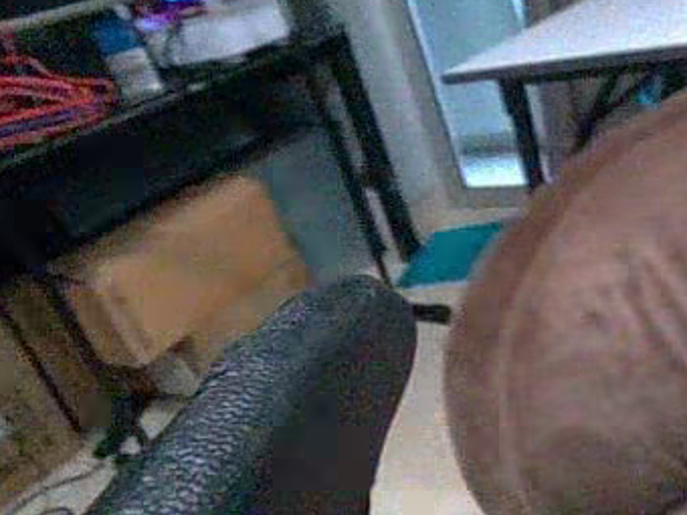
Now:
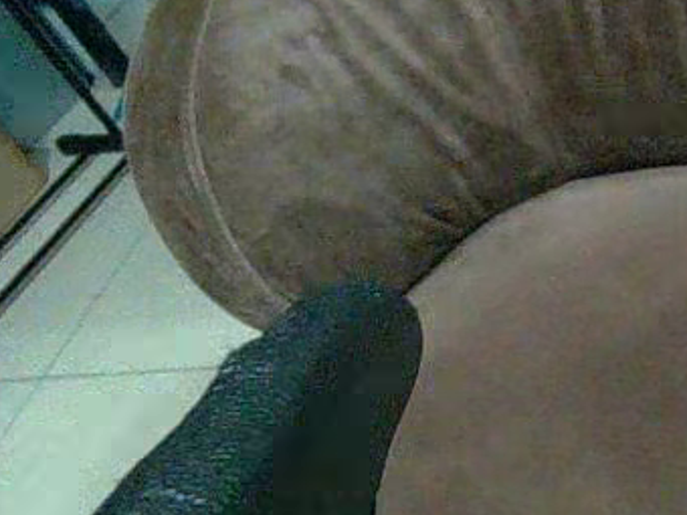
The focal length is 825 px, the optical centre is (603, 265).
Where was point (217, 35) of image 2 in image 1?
[543, 276]
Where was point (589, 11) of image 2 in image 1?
out of view
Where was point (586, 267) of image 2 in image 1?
out of view
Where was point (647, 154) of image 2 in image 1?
out of view
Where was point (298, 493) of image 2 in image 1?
on the gripper
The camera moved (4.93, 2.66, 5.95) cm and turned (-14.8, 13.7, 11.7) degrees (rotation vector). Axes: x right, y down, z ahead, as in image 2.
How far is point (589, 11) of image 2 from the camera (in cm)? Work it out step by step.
Match in image 1: out of view, so can't triangulate
Depth ≈ 64.8 cm
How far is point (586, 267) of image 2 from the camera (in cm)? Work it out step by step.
Match in image 1: out of view, so can't triangulate
Depth ≈ 64.7 cm
